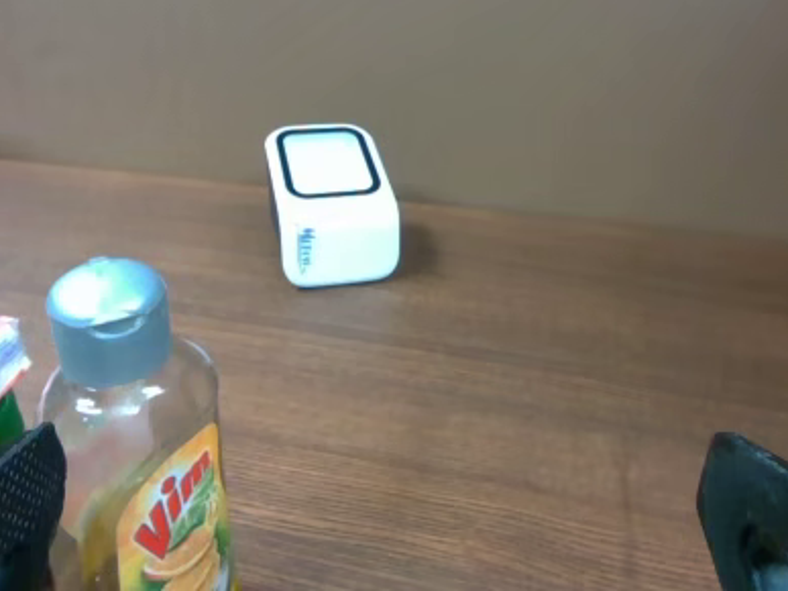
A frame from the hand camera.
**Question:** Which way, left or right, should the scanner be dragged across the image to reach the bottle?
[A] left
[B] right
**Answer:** A

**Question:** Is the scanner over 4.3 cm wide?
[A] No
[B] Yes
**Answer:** B

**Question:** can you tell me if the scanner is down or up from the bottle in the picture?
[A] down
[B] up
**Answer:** B

